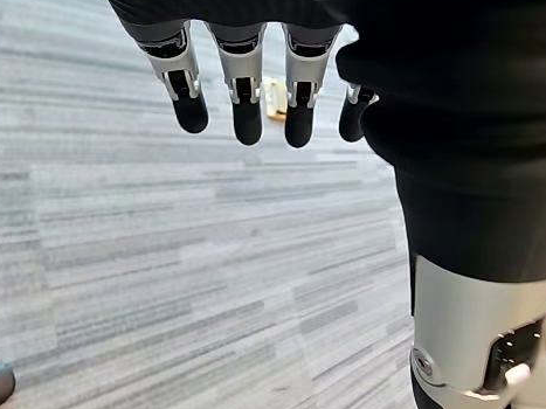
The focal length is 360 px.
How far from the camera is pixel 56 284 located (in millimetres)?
543

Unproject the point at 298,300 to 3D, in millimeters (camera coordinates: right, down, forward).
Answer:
(59, 218, 831)

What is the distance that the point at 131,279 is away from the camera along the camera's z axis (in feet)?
2.005

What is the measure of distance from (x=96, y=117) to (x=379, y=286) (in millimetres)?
798

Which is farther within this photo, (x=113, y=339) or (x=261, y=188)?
(x=261, y=188)

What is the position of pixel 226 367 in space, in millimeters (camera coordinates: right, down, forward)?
(-87, 305, 687)

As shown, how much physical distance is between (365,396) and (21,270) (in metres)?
0.787

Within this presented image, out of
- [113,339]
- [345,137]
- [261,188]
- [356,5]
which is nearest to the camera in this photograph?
[356,5]

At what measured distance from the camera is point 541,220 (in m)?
0.048

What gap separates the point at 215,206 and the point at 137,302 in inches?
9.24

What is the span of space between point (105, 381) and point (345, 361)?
0.545 metres

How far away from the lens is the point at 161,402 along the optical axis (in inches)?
23.67

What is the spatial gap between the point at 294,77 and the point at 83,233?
0.537m

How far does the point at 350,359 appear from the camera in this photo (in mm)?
890

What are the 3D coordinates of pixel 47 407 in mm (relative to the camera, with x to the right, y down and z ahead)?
(-311, 280, 502)

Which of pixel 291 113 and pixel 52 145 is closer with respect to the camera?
pixel 291 113

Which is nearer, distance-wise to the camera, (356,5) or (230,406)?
(356,5)

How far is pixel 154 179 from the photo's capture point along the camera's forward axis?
2.207ft

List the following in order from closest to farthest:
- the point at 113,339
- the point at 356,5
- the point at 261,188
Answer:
1. the point at 356,5
2. the point at 113,339
3. the point at 261,188

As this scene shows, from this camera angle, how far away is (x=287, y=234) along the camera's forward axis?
0.848 metres

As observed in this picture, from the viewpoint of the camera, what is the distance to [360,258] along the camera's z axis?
3.237 ft

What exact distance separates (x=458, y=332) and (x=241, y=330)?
0.703 m

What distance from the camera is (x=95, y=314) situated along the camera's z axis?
22.30 inches
